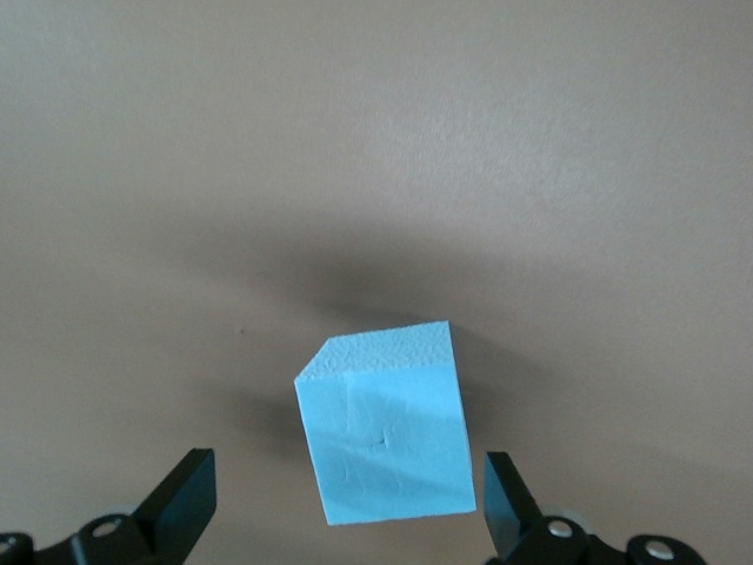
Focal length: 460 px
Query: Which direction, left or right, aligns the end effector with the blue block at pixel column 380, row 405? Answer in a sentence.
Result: The blue block at pixel column 380, row 405 is positioned to the gripper's right.
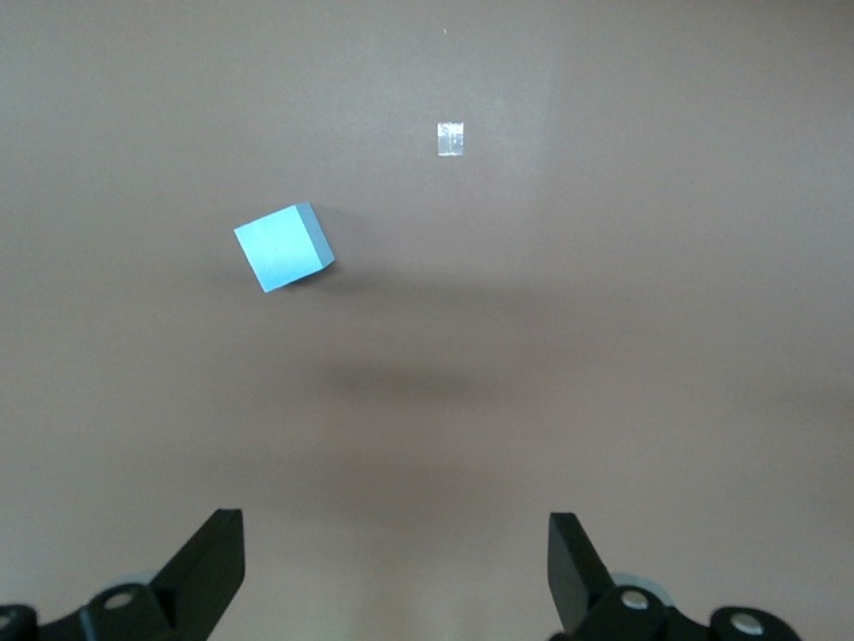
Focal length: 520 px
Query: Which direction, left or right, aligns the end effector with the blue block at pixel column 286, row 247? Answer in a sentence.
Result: The blue block at pixel column 286, row 247 is positioned to the gripper's left.
